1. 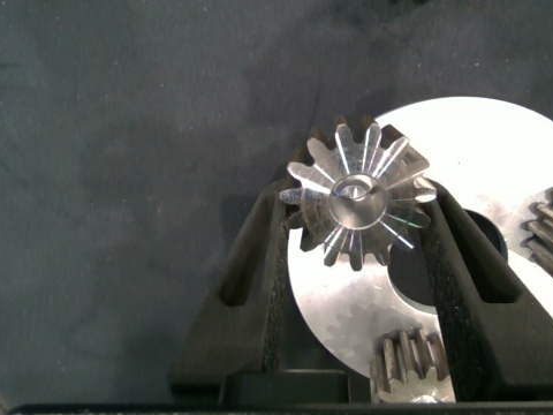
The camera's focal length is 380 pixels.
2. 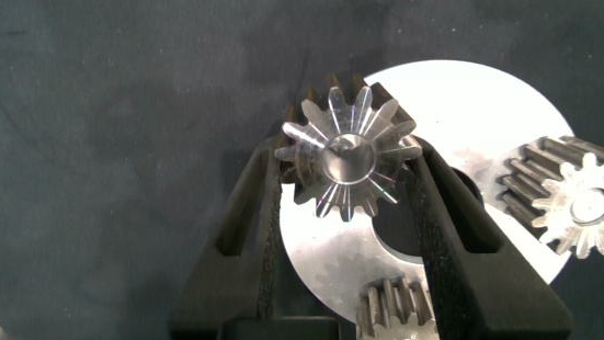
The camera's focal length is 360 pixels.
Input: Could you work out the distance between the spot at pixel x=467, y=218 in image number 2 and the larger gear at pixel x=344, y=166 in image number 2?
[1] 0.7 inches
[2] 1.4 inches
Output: [2] 1.4 inches
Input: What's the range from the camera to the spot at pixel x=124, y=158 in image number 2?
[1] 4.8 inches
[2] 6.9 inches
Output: [2] 6.9 inches
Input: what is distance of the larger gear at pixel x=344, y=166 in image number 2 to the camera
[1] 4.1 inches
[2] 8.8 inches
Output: [1] 4.1 inches
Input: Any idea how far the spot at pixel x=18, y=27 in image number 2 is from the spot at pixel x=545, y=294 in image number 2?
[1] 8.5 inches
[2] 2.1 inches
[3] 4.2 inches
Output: [1] 8.5 inches
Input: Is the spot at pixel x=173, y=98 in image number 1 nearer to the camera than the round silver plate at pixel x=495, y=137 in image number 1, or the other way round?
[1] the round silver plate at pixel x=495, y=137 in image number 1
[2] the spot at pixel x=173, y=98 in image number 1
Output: [1] the round silver plate at pixel x=495, y=137 in image number 1
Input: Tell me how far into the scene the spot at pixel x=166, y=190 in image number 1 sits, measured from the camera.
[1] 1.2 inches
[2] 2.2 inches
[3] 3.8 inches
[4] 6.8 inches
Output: [4] 6.8 inches
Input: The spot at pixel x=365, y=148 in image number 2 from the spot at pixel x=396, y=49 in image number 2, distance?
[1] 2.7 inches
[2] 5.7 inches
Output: [1] 2.7 inches
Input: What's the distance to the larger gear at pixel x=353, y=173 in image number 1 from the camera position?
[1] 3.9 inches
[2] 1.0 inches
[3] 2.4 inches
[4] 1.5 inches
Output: [1] 3.9 inches
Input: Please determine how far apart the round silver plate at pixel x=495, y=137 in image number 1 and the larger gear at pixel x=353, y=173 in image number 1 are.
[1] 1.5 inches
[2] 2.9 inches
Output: [2] 2.9 inches
